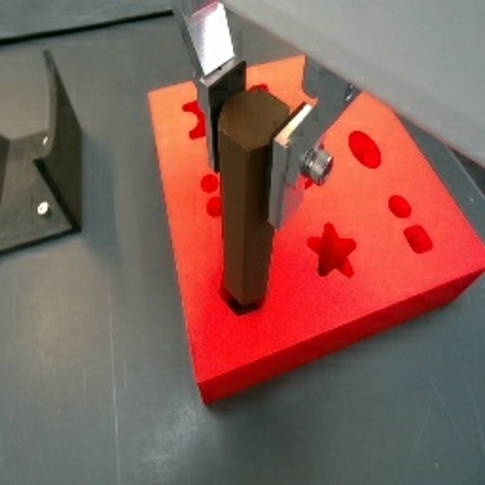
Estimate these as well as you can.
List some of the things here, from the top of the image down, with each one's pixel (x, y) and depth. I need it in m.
1. black plastic bracket: [40, 175], 0.237 m
2. red shape sorter block: [372, 249], 0.223 m

